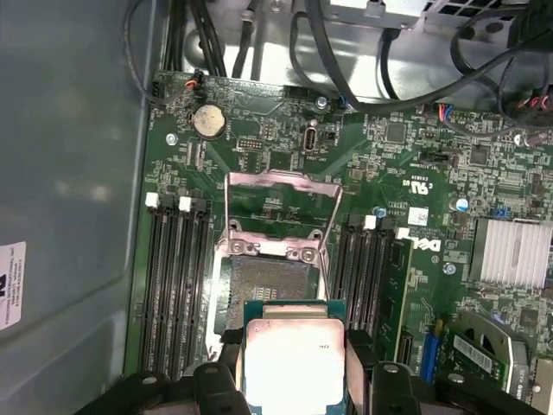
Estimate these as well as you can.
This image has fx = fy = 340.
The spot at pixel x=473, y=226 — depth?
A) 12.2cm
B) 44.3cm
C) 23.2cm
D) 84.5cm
C) 23.2cm
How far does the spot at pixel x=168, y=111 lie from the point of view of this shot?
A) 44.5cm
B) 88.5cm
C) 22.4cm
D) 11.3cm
C) 22.4cm
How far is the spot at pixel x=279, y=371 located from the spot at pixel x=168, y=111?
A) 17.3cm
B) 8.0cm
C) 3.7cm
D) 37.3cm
A) 17.3cm
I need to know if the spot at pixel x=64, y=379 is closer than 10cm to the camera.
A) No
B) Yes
A) No
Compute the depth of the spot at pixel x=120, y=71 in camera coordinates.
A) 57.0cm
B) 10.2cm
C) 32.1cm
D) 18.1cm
D) 18.1cm
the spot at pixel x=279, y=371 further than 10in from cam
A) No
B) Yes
A) No
